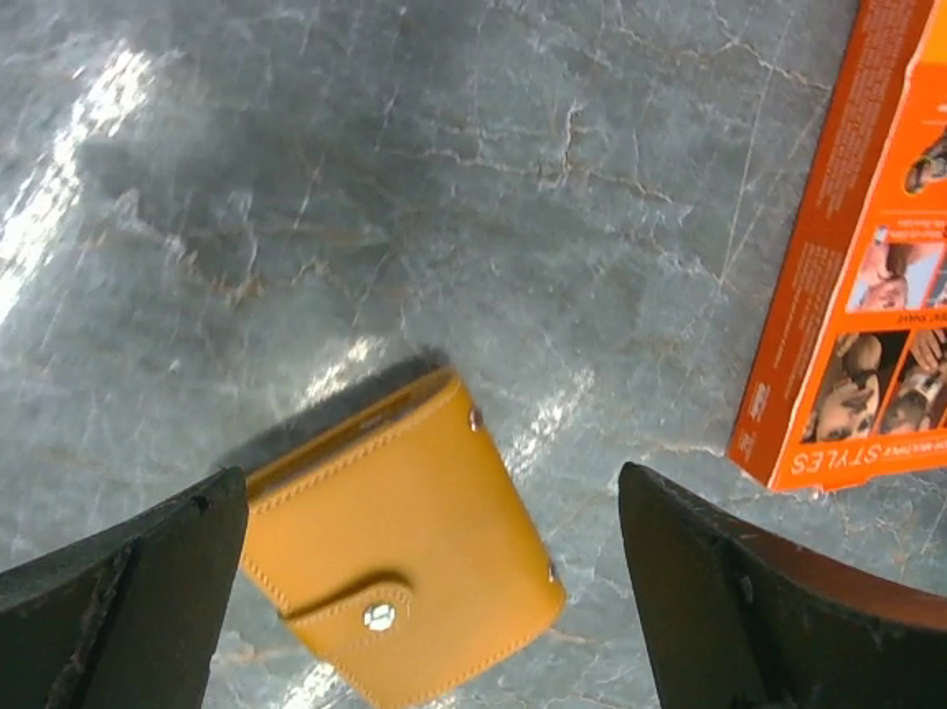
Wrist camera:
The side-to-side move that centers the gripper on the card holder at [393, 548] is one centimetre to the left.
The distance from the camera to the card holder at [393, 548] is nineteen centimetres.
